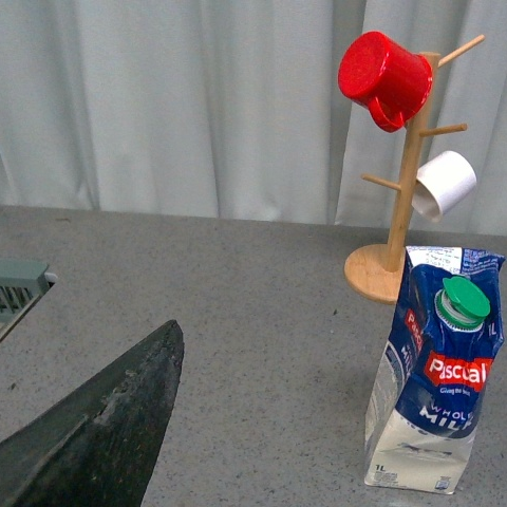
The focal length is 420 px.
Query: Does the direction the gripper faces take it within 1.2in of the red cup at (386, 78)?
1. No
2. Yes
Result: 1
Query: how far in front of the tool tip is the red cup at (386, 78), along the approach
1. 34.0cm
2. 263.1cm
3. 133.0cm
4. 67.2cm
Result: 1
